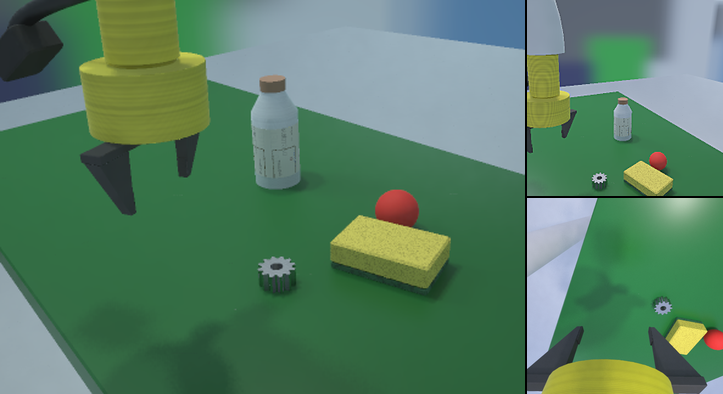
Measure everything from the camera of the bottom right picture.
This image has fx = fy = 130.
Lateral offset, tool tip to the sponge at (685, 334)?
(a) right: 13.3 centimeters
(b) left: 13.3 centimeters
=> (a) right: 13.3 centimeters
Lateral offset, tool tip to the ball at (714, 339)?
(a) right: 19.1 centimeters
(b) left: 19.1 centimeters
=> (a) right: 19.1 centimeters
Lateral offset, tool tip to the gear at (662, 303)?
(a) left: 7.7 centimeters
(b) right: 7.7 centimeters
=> (b) right: 7.7 centimeters
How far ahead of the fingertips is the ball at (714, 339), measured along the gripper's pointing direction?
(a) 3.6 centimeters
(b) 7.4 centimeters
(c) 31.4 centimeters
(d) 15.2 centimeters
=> (b) 7.4 centimeters
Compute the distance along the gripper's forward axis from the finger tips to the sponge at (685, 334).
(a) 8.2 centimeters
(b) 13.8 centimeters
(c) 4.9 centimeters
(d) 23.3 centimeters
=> (a) 8.2 centimeters
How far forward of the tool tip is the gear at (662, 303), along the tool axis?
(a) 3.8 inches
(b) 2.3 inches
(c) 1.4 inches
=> (a) 3.8 inches
